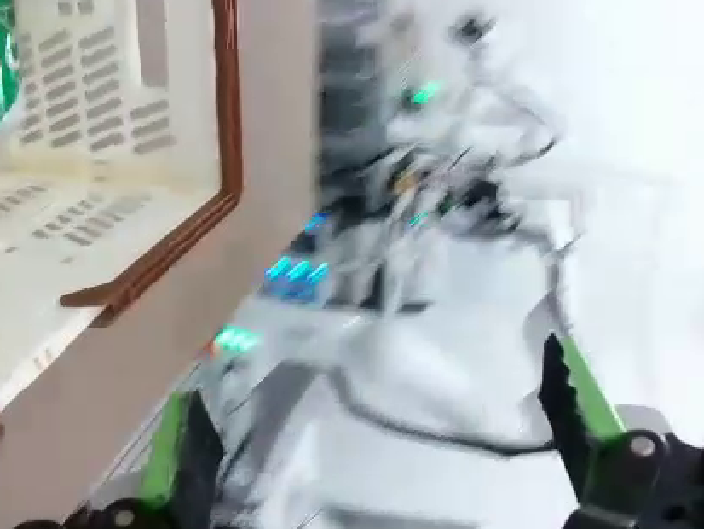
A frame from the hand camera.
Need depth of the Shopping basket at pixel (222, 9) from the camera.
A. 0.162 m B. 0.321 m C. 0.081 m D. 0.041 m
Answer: B.
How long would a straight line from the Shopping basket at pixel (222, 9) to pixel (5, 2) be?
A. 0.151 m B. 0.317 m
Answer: A.
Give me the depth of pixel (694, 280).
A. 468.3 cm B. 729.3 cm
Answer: A.
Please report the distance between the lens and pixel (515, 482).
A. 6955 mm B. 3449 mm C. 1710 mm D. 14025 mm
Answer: B.
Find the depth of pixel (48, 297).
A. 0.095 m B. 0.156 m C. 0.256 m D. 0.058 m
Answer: C.
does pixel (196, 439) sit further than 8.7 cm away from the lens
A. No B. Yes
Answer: B.
